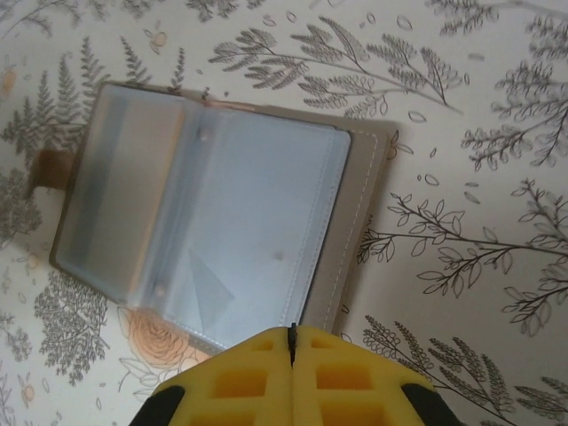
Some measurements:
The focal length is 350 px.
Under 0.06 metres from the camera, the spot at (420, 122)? No
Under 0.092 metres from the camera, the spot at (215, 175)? No
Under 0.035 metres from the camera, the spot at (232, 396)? No
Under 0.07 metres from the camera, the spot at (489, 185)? No
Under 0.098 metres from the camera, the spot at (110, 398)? No
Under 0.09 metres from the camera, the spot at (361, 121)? No
